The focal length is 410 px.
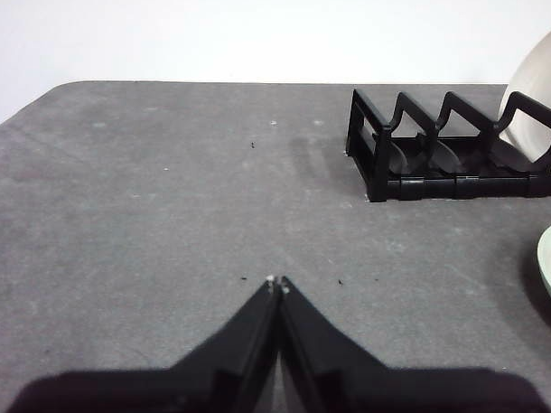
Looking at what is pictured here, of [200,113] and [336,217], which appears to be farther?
[200,113]

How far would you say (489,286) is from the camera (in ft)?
0.992

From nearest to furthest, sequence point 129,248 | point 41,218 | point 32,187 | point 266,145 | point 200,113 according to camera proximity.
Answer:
point 129,248 → point 41,218 → point 32,187 → point 266,145 → point 200,113

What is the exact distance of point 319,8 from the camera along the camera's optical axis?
2.224 feet

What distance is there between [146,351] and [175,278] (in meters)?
0.064

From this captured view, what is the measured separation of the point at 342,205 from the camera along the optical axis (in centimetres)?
39.3

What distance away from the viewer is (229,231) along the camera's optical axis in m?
0.355

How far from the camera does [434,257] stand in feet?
1.083

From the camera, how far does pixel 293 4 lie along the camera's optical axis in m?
0.672

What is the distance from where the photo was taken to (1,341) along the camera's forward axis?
25.7cm

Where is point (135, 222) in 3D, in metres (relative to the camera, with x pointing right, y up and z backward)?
(-0.123, -0.014, -0.364)

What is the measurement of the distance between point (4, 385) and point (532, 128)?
54.0cm

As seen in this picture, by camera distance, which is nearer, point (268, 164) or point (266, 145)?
point (268, 164)

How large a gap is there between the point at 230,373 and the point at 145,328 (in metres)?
0.220

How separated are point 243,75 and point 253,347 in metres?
0.695

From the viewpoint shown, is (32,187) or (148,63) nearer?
(32,187)

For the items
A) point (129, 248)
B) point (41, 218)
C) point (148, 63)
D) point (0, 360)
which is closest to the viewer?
point (0, 360)

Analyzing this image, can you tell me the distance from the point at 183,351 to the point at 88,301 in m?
0.084

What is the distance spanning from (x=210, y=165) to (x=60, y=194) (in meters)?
0.150

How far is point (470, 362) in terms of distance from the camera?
0.248 m

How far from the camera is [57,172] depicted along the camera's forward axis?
0.438 meters

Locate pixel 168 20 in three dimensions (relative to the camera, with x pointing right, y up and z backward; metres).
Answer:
(-0.175, 0.305, -0.676)

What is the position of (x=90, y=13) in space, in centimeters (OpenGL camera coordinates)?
(-29.6, 31.1, -66.4)
